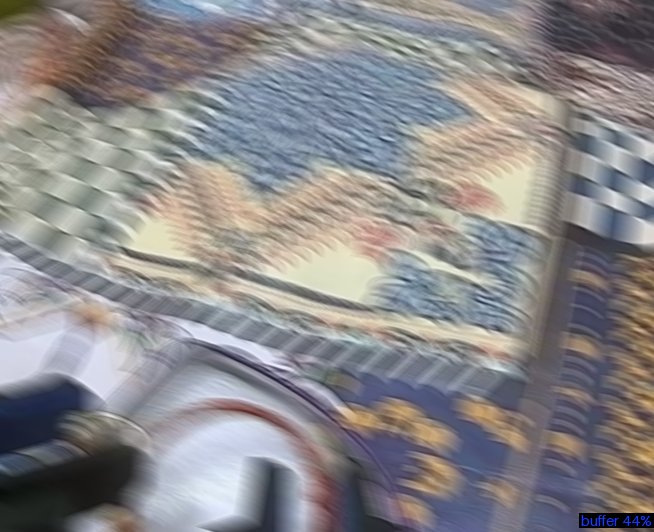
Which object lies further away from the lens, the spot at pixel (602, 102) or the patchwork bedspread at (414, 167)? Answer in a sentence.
I'd go with the spot at pixel (602, 102).
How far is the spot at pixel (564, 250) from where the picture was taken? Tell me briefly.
0.21 m, roughly.
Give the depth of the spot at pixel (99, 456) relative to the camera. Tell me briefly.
Approximately 0.11 m.
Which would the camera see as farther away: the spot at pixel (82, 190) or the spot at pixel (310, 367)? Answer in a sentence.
My answer is the spot at pixel (82, 190).
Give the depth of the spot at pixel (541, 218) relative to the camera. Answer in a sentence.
The spot at pixel (541, 218) sits about 0.22 m away.
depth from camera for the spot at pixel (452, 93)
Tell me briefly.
Close to 0.27 m.
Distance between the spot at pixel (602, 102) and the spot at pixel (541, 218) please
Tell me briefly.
Close to 0.27 m.
